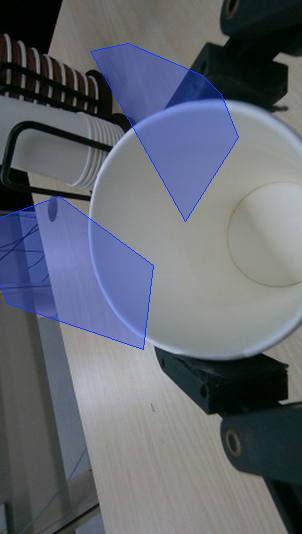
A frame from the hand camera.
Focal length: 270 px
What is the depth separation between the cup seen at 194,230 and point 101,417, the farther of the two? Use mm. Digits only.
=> 248
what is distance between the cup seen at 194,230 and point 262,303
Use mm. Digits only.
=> 46
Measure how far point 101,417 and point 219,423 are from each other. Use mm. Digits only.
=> 215
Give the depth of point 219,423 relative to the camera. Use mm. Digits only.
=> 224
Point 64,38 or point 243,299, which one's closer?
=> point 243,299
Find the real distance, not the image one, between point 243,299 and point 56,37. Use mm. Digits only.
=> 558
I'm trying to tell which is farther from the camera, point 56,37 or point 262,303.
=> point 56,37
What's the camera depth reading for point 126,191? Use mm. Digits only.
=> 95
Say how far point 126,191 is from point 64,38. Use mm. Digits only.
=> 494
